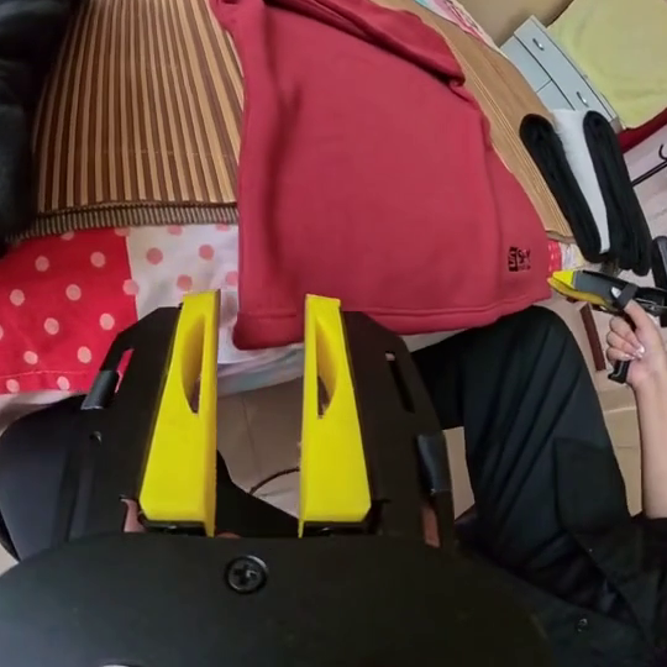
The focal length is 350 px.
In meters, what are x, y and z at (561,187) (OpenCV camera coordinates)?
(0.518, -0.300, 0.650)

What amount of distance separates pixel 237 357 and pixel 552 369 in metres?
0.456

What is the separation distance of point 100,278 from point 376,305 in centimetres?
18.7

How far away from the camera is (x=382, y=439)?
8.1 cm

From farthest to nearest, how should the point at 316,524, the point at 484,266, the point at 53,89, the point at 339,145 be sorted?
the point at 484,266 > the point at 339,145 > the point at 53,89 > the point at 316,524

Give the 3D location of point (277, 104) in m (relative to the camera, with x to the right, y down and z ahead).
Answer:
(-0.037, -0.177, 0.231)

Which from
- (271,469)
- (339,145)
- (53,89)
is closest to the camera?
(53,89)

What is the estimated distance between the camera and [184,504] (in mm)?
61

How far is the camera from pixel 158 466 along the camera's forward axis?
65 millimetres

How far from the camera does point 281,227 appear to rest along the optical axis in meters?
0.216

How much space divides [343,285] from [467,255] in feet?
0.538

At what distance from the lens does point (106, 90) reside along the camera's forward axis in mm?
165

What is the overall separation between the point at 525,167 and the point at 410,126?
0.401m

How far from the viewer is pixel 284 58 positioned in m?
0.270

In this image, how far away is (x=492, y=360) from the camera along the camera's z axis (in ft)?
1.718

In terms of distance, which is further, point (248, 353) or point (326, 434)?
point (248, 353)

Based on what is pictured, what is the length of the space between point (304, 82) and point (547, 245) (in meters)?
0.438

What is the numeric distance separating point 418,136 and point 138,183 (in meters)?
0.315

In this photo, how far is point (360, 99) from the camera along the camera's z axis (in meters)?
0.317

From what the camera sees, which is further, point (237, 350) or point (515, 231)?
point (515, 231)

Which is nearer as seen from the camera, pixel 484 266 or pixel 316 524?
pixel 316 524

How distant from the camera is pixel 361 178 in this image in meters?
0.275

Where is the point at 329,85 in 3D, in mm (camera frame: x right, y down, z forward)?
(6, -245, 295)
